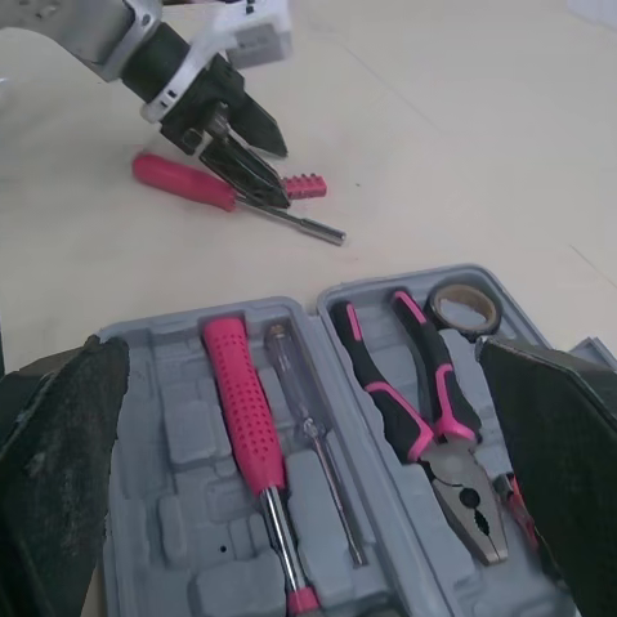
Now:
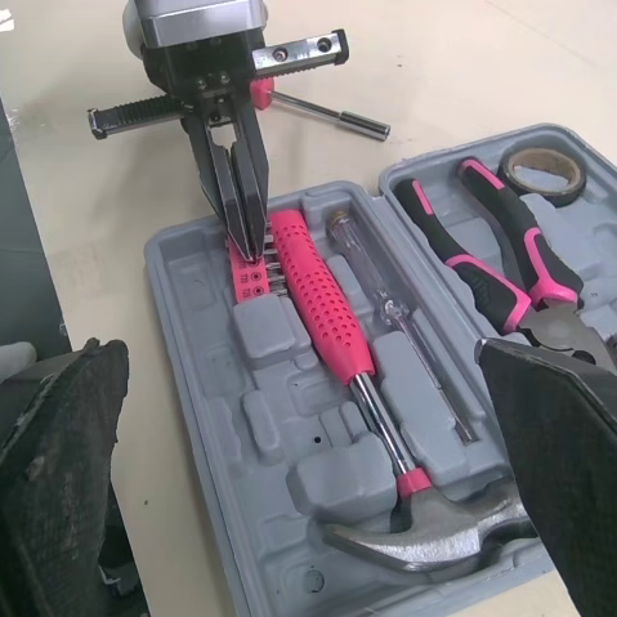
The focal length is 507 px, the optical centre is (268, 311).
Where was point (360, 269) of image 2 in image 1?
[287, 384]
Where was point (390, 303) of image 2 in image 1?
[309, 421]
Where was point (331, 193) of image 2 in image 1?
[272, 308]
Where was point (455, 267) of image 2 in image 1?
[372, 393]
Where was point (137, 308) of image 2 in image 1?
hidden
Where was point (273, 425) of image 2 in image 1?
[183, 531]
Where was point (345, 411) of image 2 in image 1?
[252, 523]
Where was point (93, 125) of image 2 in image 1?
moved
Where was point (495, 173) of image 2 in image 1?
[421, 305]
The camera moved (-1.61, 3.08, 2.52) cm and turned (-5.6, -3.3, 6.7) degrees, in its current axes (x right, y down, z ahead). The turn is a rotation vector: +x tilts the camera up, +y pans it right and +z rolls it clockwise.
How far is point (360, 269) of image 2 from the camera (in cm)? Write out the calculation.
Same point in image 1: (287, 384)
Lens distortion: small
With the camera's turn undone = (287, 384) rotated by (5.6, 3.3, -6.7) degrees = (321, 330)
Disparity in y = 330 - 269 = 61 px
Pixels from centre = 330 - 311 = 19 px
Depth = (focal length * move down - pixels from centre * move ahead) / disparity = (507 * 3.08 - 19 * 2.52) / 61 = (1561.56 - 47.88) / 61 = 1513.68 / 61 = 24.8 cm
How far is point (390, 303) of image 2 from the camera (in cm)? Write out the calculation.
Same point in image 1: (309, 421)
Lens distortion: small
With the camera's turn undone = (309, 421) rotated by (5.6, 3.3, -6.7) degrees = (347, 364)
Disparity in y = 364 - 303 = 61 px
Pixels from centre = 364 - 311 = 53 px
Depth = (focal length * move down - pixels from centre * move ahead) / disparity = (507 * 3.08 - 53 * 2.52) / 61 = (1561.56 - 133.56) / 61 = 1428 / 61 = 23.4 cm
